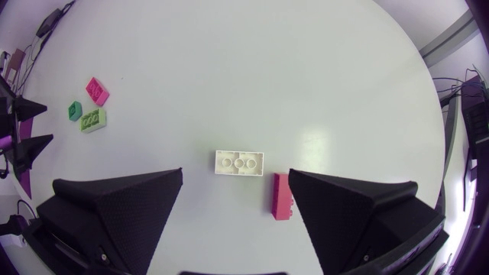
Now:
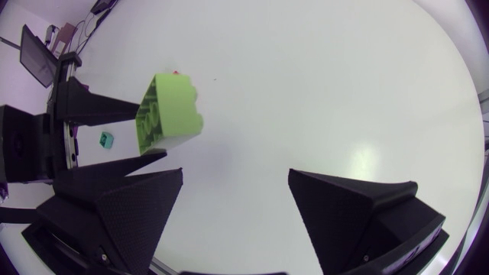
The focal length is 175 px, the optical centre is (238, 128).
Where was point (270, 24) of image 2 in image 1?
[168, 22]
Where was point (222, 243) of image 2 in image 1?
hidden
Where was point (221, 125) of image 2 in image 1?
[126, 116]
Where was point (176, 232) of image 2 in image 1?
hidden
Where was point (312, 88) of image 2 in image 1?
[199, 67]
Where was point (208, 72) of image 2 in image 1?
[117, 73]
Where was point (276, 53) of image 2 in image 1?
[169, 44]
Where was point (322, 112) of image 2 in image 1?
[209, 85]
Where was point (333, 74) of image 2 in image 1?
[220, 50]
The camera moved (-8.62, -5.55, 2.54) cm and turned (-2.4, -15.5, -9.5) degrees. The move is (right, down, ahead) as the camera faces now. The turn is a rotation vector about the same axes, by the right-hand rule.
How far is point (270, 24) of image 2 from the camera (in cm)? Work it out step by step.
In image 1: (168, 22)
Lens distortion: too large to triangulate
Depth by eye ~ 28.3 cm
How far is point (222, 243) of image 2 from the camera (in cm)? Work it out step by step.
In image 1: hidden, so can't triangulate
Depth by eye ~ 24.5 cm
